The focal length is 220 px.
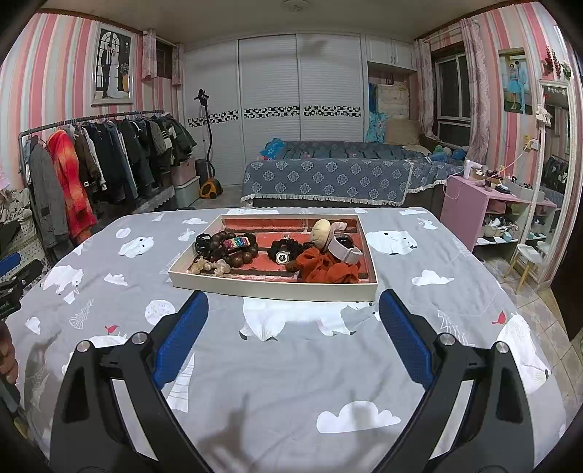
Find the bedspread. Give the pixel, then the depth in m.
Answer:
[291,381], 0.196 m

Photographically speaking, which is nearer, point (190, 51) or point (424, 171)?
point (424, 171)

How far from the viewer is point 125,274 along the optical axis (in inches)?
14.59

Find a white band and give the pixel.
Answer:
(344, 250)

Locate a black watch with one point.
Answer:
(282, 257)

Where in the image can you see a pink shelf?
(488,211)

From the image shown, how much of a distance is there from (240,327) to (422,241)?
39.2 cm

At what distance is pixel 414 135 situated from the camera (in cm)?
304.5

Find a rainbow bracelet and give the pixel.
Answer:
(239, 241)

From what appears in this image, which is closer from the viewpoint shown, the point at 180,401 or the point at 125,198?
the point at 180,401

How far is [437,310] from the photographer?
0.838ft

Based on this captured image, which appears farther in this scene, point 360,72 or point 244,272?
point 360,72

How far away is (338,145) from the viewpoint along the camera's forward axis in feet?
10.198

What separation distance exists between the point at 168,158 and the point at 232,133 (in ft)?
4.876

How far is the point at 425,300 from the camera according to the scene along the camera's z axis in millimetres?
279

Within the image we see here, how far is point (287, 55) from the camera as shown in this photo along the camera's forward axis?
8.831 feet

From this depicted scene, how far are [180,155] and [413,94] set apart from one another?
364.7 centimetres

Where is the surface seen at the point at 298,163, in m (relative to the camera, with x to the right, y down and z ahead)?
(0.053, -0.487, 1.555)

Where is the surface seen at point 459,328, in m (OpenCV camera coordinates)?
(0.225, 0.129, 0.218)

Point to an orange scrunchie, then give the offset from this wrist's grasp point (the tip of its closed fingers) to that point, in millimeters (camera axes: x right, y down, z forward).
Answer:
[325, 268], offset (53, 21, 215)

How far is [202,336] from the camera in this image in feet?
0.831

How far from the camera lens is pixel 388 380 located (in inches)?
7.13

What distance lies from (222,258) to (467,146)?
3046 mm
